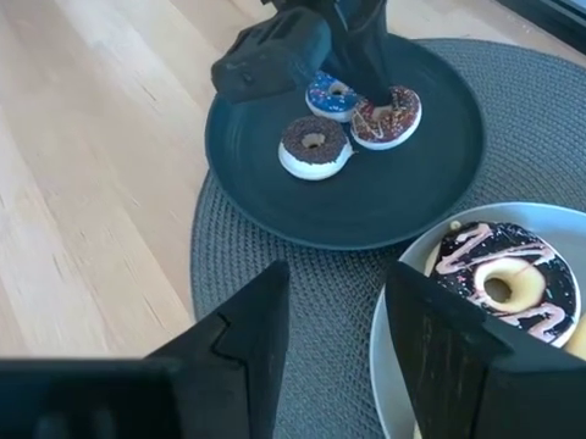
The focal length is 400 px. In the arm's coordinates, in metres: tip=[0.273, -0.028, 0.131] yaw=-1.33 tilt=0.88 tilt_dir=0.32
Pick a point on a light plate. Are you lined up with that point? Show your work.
Light plate: at (383, 356)
Where the gripper would land if lowered straight down: (344, 369)
Offset right in the picture ≈ 0.021 m
Offset up in the picture ≈ 0.003 m
Picture right, in the arm's axes = (cos(yaw), sin(yaw)) = (cos(-1.33), sin(-1.33)) = (0.238, -0.971)
Picture up, in the arm's axes = (-sin(yaw), cos(yaw)) = (0.971, 0.238)
Move = offset right × picture right + offset up × picture up = 0.021 × (0.238, -0.971) + 0.003 × (0.971, 0.238) = (0.008, -0.020) m
Goal = tip + move = (0.273, -0.028) + (0.008, -0.020) = (0.281, -0.048) m
Length of the move = √(0.008² + (-0.020)²) = 0.022 m
Lined up (within 0.02 m)? 0.022 ≥ 0.02, so no
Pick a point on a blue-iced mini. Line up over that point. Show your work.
Blue-iced mini: at (330, 93)
Where the gripper would land if lowered straight down: (344, 369)
Offset right in the picture ≈ -0.002 m
Offset up in the picture ≈ 0.195 m
Picture right, in the arm's axes = (cos(yaw), sin(yaw)) = (cos(-1.33), sin(-1.33)) = (0.238, -0.971)
Picture up, in the arm's axes = (-sin(yaw), cos(yaw)) = (0.971, 0.238)
Move = offset right × picture right + offset up × picture up = -0.002 × (0.238, -0.971) + 0.195 × (0.971, 0.238) = (0.189, 0.048) m
Goal = tip + move = (0.273, -0.028) + (0.189, 0.048) = (0.462, 0.020) m
Length of the move = √(0.189² + 0.048²) = 0.195 m
Lined up before the move (within 0.02 m)? 0.195 ≥ 0.02, so no
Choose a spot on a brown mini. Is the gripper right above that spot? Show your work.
Brown mini: at (314, 145)
Where the gripper would land if lowered straight down: (344, 369)
Offset right in the picture ≈ -0.015 m
Offset up in the picture ≈ 0.146 m
Picture right, in the arm's axes = (cos(yaw), sin(yaw)) = (cos(-1.33), sin(-1.33)) = (0.238, -0.971)
Picture up, in the arm's axes = (-sin(yaw), cos(yaw)) = (0.971, 0.238)
Move = offset right × picture right + offset up × picture up = -0.015 × (0.238, -0.971) + 0.146 × (0.971, 0.238) = (0.138, 0.049) m
Goal = tip + move = (0.273, -0.028) + (0.138, 0.049) = (0.411, 0.021) m
Length of the move = √(0.138² + 0.049²) = 0.146 m
Lined up (within 0.02 m)? 0.146 ≥ 0.02, so no
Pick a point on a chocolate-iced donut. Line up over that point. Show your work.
Chocolate-iced donut: at (503, 283)
Where the gripper would land if lowered straight down: (344, 369)
Offset right in the picture ≈ 0.095 m
Offset up in the picture ≈ 0.043 m
Picture right, in the arm's axes = (cos(yaw), sin(yaw)) = (cos(-1.33), sin(-1.33)) = (0.238, -0.971)
Picture up, in the arm's axes = (-sin(yaw), cos(yaw)) = (0.971, 0.238)
Move = offset right × picture right + offset up × picture up = 0.095 × (0.238, -0.971) + 0.043 × (0.971, 0.238) = (0.064, -0.082) m
Goal = tip + move = (0.273, -0.028) + (0.064, -0.082) = (0.337, -0.110) m
Length of the move = √(0.064² + (-0.082)²) = 0.104 m
Lined up before the move (within 0.02 m)? 0.104 ≥ 0.02, so no
